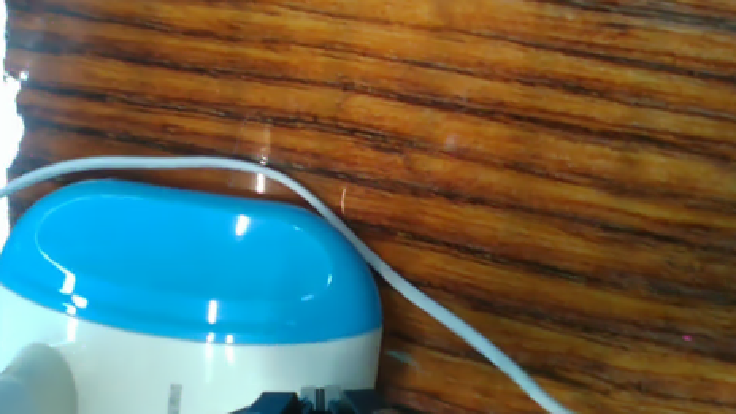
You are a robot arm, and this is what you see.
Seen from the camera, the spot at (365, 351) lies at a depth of 10.6 in.
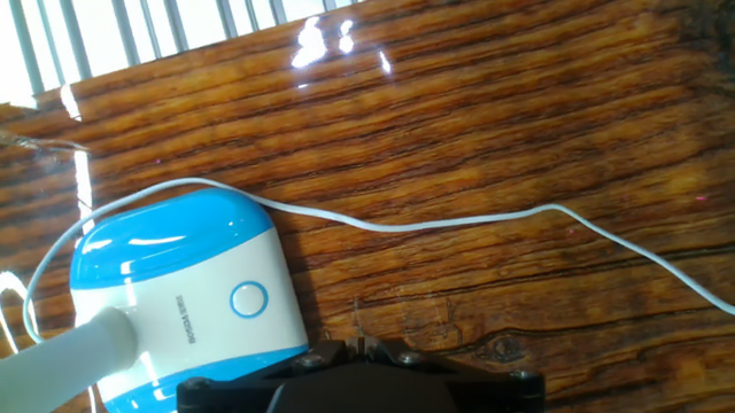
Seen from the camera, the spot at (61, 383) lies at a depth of 11.6 in.
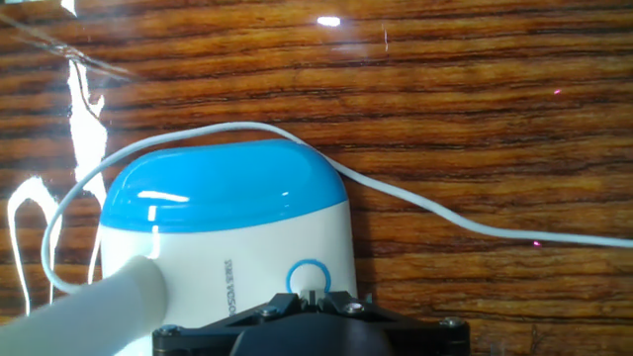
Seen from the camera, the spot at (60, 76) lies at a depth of 11.9 in.
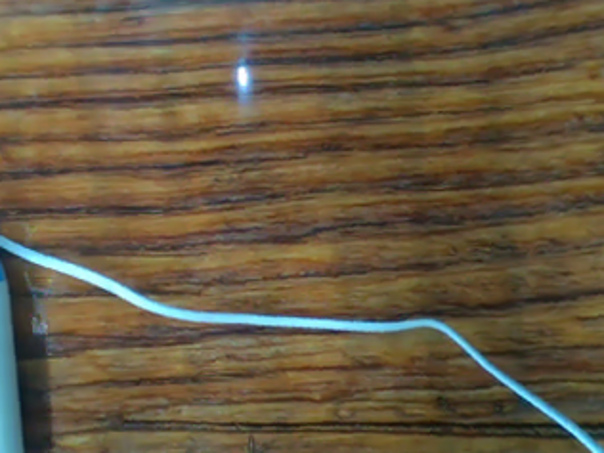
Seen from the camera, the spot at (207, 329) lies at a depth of 16.4 in.
